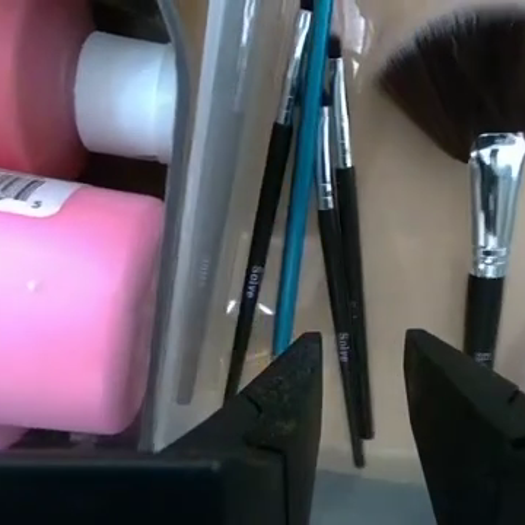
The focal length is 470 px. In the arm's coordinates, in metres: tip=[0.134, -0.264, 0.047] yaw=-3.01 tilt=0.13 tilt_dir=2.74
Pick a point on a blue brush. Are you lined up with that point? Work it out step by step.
Blue brush: at (292, 257)
Spot straight below the gripper: (335, 264)
Offset right in the image ≈ -0.014 m
Offset up in the image ≈ 0.003 m
Image right, in the arm's axes = (cos(yaw), sin(yaw)) = (cos(-3.01), sin(-3.01)) = (-0.991, -0.131)
Image up, in the arm's axes = (-sin(yaw), cos(yaw)) = (0.131, -0.991)
Move = offset right × image right + offset up × image up = -0.014 × (-0.991, -0.131) + 0.003 × (0.131, -0.991) = (0.014, -0.001) m
New position = tip + move = (0.134, -0.264) + (0.014, -0.001) = (0.148, -0.265) m
Length of the move = √(0.014² + (-0.001)²) = 0.014 m
Lined up (within 0.02 m)? 0.014 < 0.02, so yes
